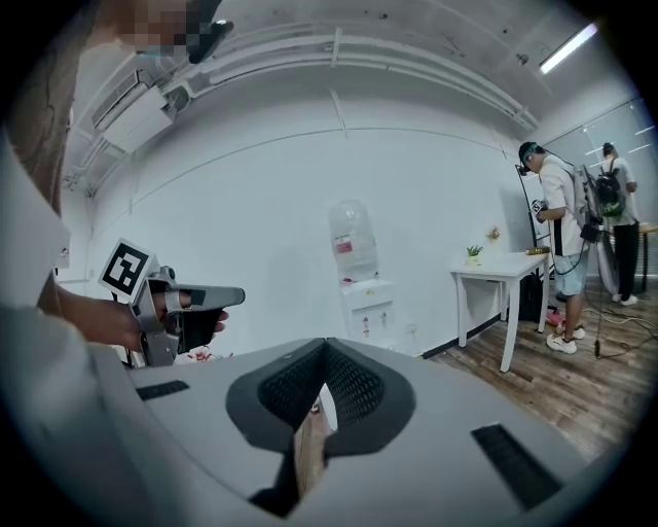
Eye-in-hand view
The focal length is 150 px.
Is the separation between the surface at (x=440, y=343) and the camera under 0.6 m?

No

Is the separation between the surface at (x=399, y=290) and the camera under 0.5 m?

No

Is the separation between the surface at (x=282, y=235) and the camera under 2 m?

Yes

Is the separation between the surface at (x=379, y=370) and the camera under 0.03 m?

No

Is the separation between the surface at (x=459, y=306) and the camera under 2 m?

Yes

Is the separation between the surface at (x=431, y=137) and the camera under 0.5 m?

No

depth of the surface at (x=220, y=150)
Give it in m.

Approximately 1.106 m

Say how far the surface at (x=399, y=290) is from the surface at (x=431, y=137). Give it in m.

Approximately 1.651 m

